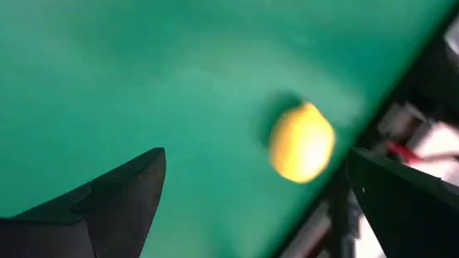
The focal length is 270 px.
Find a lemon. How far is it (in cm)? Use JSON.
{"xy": [300, 142], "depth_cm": 21.8}
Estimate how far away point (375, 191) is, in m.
0.089
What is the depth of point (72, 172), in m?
0.233
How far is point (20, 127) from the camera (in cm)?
20.8
